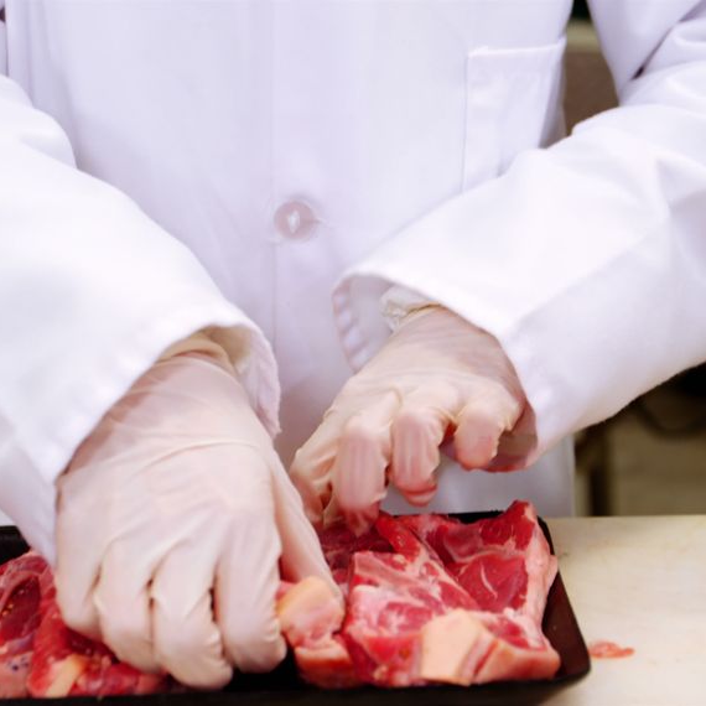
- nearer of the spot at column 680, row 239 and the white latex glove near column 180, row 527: the white latex glove near column 180, row 527
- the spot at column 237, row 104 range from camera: 1222 millimeters
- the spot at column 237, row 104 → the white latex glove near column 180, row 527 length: 324 millimeters
